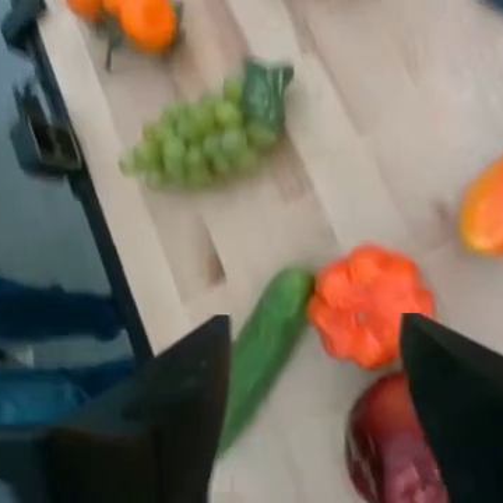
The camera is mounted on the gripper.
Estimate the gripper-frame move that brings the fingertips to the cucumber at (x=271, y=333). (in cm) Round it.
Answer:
left by 1 centimetre, down by 10 centimetres, forward by 17 centimetres
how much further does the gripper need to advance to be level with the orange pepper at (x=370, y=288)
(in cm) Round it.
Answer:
14 centimetres
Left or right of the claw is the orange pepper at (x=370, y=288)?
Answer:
right
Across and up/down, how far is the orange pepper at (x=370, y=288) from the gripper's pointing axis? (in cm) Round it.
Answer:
right by 5 centimetres, down by 5 centimetres
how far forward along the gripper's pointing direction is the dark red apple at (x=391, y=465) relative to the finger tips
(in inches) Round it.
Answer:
3 inches
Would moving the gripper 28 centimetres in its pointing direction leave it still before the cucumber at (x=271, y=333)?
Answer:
no
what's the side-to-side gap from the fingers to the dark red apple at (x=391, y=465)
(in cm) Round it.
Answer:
right by 5 centimetres
